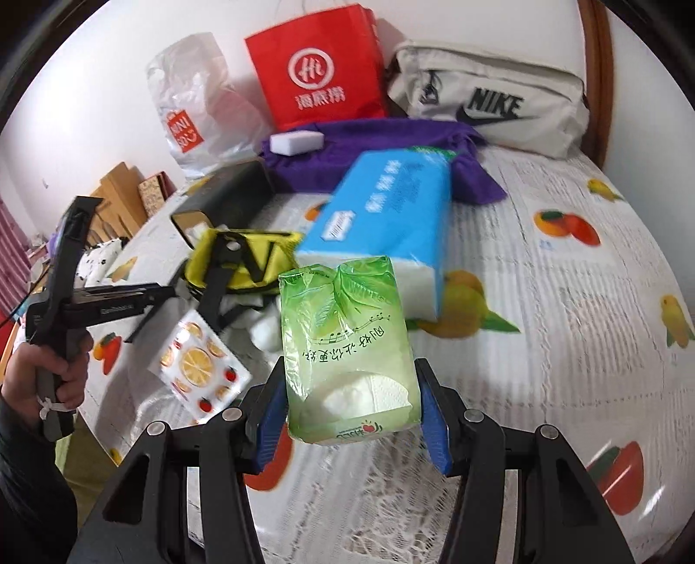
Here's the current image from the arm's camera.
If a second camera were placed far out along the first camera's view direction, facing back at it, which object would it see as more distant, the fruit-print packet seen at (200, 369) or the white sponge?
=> The fruit-print packet
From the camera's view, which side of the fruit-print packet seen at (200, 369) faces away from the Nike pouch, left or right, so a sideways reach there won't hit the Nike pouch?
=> Left
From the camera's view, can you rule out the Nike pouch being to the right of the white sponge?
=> No
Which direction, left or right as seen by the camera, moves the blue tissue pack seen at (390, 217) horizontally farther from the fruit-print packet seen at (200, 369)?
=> Right
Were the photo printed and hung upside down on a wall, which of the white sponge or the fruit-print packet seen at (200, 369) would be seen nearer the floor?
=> The white sponge
